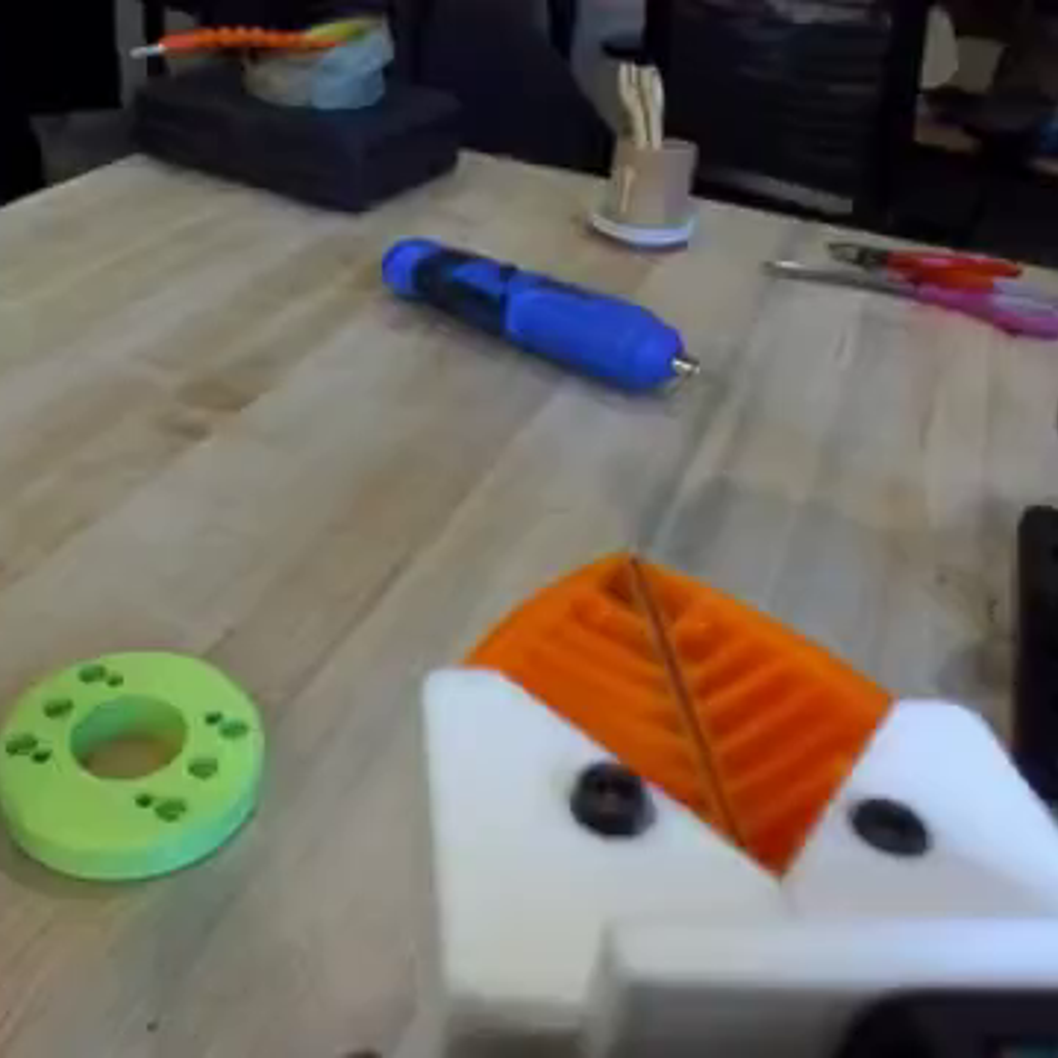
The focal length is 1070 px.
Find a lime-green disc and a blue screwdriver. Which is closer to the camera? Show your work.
Lime-green disc: pixel (110, 827), depth: about 32.8 cm
Blue screwdriver: pixel (601, 336), depth: about 60.0 cm
Depths: 32.8 < 60.0
Closer to the camera: lime-green disc
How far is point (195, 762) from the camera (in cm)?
35.2
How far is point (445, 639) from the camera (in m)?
0.435
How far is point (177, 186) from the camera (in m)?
0.862
